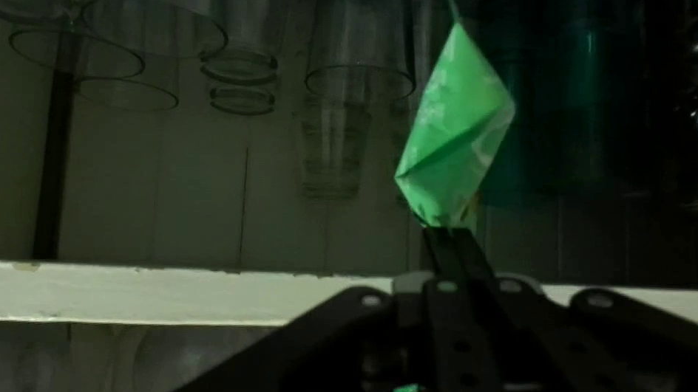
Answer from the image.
Can you tell how far the green cloth at (455,117) is from the camera?
A) 6 inches B) 4 inches
A
Would the spot at (474,252) be farther from the viewpoint than the spot at (240,367)?
A) No B) Yes
B
In this photo, does the spot at (394,43) lie less than 25 inches from the point the shot was taken from?
A) No B) Yes
B
How far are the spot at (474,252) and the spot at (153,207) from each other?
A) 17 inches B) 8 inches C) 34 inches D) 4 inches
A
which is deeper the spot at (253,3) or the spot at (444,259)
A) the spot at (444,259) B) the spot at (253,3)
B
How far back from the lens is the spot at (506,192)?
A) 13 inches B) 5 inches C) 8 inches D) 20 inches
D
How much distance separates the camera from the spot at (153,207)?
A) 8 inches B) 5 inches C) 20 inches D) 13 inches
C
